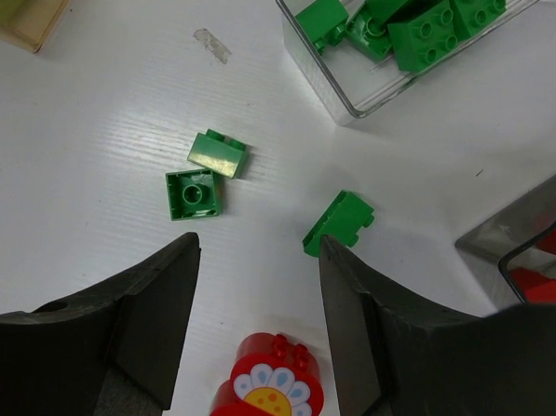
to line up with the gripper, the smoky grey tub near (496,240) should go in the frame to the left.
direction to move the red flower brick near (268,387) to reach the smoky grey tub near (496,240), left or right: right
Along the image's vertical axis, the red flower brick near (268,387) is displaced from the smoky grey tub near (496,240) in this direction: down.
